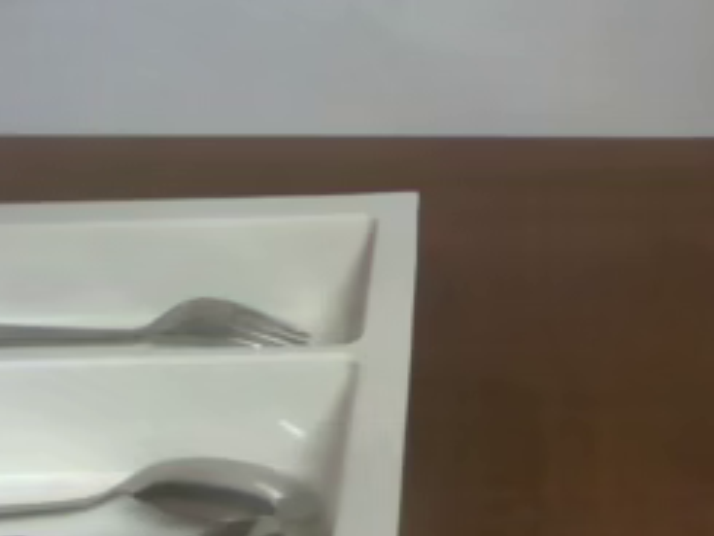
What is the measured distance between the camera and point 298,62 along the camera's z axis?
0.621 metres

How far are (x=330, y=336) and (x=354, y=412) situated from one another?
12.5 cm

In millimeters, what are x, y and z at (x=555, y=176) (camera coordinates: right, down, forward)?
(123, -57, 571)

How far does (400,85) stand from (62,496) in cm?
35.3

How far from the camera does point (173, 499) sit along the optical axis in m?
0.342

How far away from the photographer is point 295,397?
348mm

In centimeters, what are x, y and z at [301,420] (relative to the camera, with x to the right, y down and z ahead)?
(-1.9, 5.5, 35.1)

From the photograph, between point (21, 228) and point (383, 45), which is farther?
point (383, 45)

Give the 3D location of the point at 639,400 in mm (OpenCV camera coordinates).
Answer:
(117, 55, 379)

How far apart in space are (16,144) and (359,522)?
18.81 inches

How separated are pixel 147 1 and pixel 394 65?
0.523 ft

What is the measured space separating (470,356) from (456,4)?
265mm

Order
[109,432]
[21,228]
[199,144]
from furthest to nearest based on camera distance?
[199,144] > [21,228] > [109,432]

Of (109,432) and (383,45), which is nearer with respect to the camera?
(109,432)

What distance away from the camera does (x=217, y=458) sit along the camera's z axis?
0.359 m

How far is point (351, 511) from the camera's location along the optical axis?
27.3 cm

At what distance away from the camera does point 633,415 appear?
372mm

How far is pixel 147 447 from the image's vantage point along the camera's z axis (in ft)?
1.188

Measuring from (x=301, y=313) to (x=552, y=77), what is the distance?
258 millimetres

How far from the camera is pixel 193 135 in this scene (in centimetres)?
65.9

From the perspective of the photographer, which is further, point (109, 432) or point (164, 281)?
point (164, 281)

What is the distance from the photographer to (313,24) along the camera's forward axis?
606mm

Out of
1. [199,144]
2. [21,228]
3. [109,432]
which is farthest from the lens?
[199,144]
